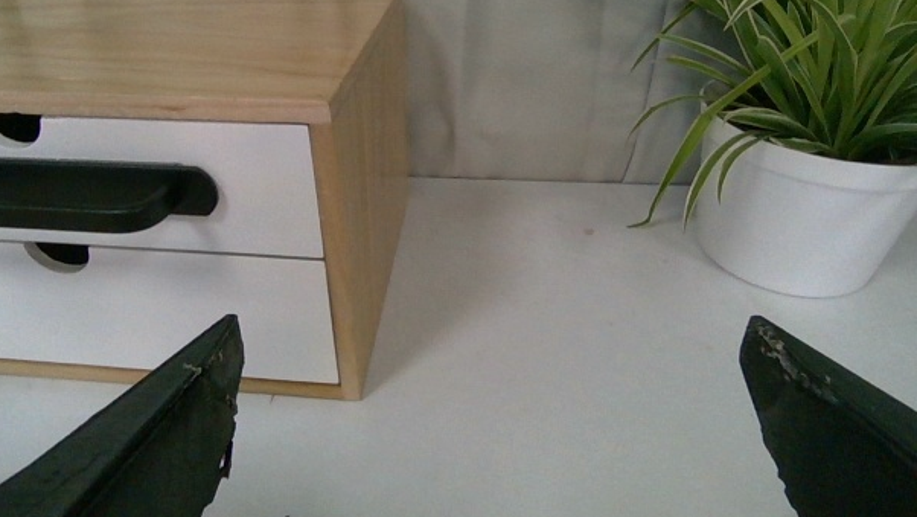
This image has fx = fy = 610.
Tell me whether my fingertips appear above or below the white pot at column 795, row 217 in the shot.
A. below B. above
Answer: A. below
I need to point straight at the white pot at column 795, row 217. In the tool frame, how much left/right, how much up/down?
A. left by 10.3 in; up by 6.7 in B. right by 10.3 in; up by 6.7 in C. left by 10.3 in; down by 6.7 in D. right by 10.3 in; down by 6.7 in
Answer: D. right by 10.3 in; down by 6.7 in
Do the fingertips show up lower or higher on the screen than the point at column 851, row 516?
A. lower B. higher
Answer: B. higher
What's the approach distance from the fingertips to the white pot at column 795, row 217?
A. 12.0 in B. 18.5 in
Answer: A. 12.0 in
